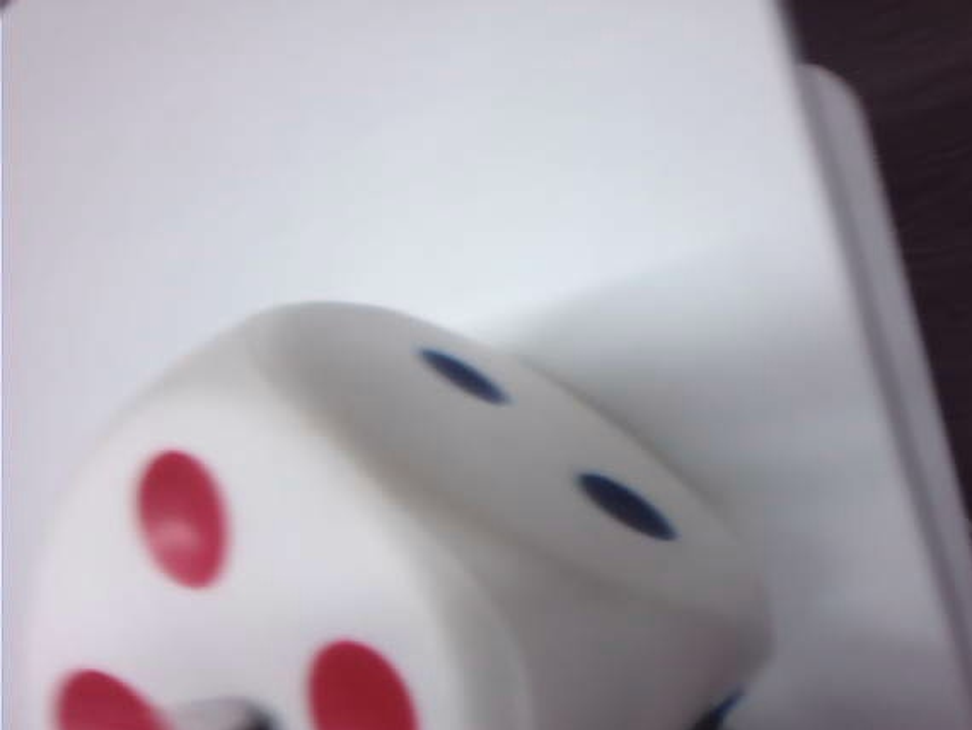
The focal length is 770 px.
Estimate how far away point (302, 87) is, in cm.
20.2
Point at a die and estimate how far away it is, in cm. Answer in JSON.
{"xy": [353, 527], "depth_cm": 8.4}
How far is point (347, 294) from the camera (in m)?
0.20
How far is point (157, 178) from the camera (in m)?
0.23
